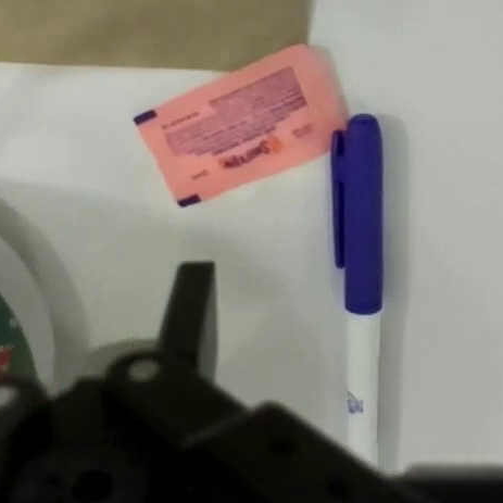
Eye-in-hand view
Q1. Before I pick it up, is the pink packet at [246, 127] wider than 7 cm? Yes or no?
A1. No.

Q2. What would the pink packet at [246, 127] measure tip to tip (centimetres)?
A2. 6.2

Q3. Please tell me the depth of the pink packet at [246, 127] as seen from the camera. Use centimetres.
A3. 25.0

